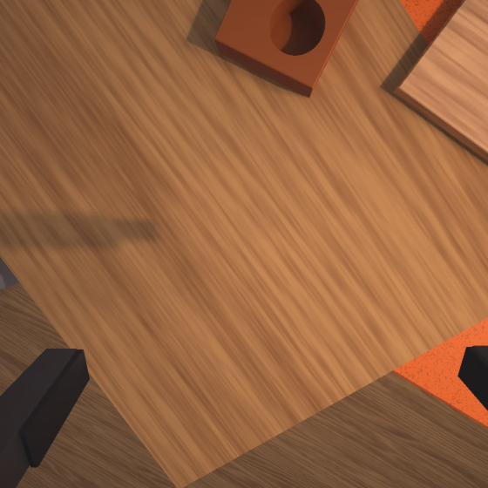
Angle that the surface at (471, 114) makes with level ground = 0 deg
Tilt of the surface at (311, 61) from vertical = 90 deg
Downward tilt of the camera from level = 80 deg
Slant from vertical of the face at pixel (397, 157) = 90 deg
